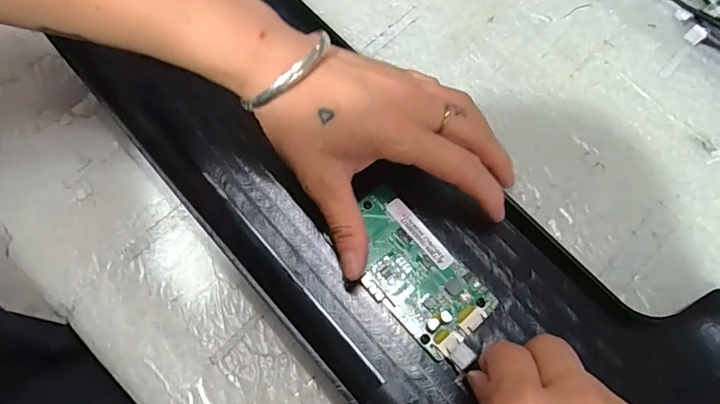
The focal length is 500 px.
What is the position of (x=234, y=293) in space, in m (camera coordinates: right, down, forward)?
(-0.070, 0.052, 0.278)

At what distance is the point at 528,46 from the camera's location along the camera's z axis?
1.116 feet

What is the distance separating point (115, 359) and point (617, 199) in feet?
0.994

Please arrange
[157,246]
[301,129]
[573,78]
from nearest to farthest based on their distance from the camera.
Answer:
[301,129] → [157,246] → [573,78]

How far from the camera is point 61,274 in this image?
0.921 feet

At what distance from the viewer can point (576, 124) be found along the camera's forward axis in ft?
1.046

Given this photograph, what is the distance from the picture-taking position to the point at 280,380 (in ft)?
0.861

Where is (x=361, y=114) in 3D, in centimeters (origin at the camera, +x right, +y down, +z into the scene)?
(0.1, -4.3, 24.4)

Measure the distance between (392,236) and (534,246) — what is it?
81 mm

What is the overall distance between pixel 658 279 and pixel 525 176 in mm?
94

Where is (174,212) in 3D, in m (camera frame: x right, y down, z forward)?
(-0.110, 0.006, 0.296)

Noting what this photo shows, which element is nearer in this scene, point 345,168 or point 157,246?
point 345,168

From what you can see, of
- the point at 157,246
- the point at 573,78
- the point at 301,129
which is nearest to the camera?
the point at 301,129

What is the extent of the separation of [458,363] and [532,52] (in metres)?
0.215

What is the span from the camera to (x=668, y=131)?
0.318 metres

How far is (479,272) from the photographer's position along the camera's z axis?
277 millimetres

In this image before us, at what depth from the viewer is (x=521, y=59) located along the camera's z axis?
336 mm

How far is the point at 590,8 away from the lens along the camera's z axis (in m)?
0.352

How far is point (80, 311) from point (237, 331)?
0.089m

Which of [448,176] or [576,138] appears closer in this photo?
[448,176]

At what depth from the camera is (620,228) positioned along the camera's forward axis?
0.295m

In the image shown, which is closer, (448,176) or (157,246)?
(448,176)
